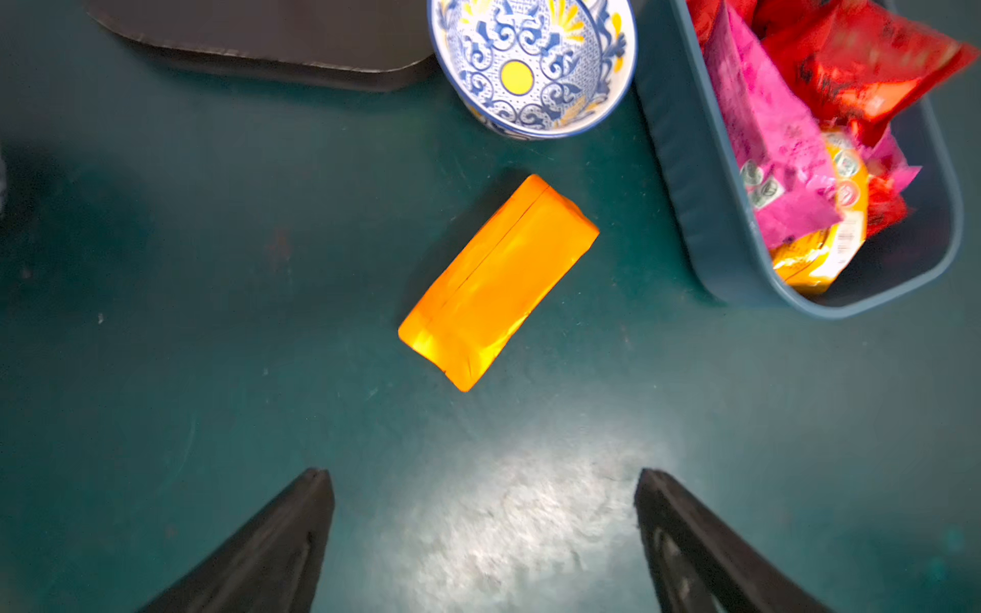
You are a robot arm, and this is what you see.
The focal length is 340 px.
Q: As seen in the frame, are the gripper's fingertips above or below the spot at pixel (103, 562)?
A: In the frame, the gripper's fingertips are above the spot at pixel (103, 562).
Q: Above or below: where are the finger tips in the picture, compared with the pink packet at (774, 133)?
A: In the picture, the finger tips are below the pink packet at (774, 133).
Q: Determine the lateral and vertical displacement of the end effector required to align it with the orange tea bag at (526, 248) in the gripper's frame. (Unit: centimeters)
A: It's 2.3 cm to the right and 2.2 cm up in the gripper's frame.
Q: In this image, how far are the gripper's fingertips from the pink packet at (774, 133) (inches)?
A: Approximately 8.3 in.
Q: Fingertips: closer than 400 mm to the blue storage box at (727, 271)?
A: yes
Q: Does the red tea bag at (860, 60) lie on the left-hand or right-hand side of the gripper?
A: Right, as far as I can tell.
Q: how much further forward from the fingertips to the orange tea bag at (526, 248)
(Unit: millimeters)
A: Roughly 133 mm.
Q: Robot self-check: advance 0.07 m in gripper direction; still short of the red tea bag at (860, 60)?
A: yes
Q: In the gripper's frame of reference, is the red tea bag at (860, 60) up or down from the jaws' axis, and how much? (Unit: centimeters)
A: In the end effector's frame, the vertical correction needed to align with the red tea bag at (860, 60) is 11.4 cm up.
